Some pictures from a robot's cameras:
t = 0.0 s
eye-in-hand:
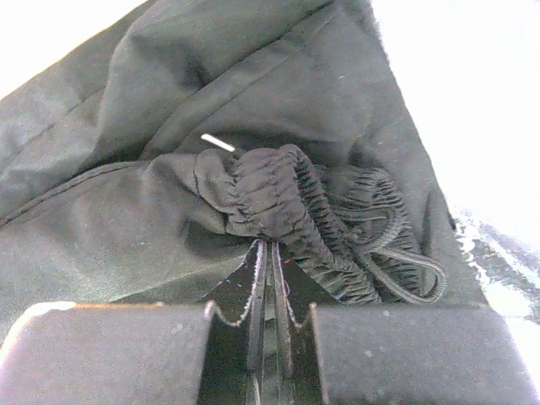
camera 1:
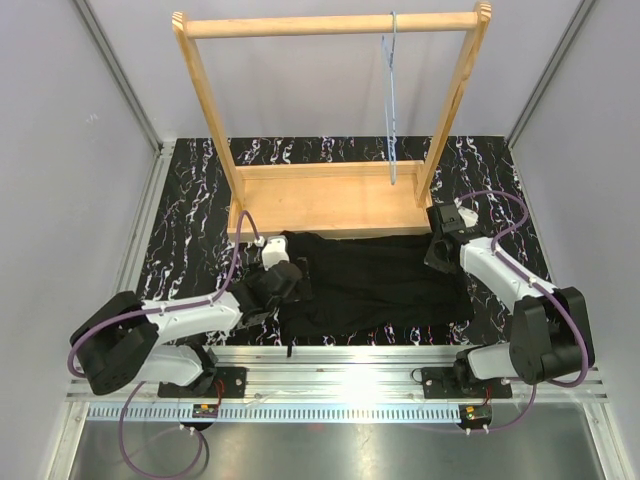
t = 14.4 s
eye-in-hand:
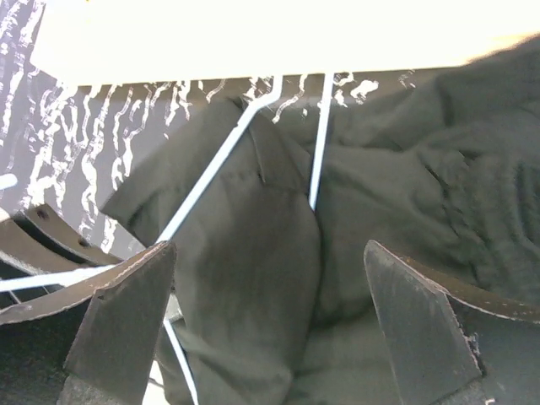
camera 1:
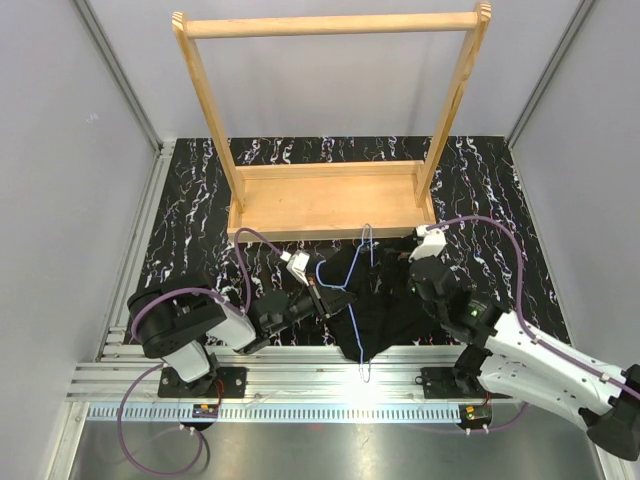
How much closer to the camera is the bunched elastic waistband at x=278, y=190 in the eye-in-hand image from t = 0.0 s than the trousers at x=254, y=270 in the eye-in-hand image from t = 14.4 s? 7.6 cm.
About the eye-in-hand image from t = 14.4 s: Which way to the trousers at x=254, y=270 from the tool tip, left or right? Left.
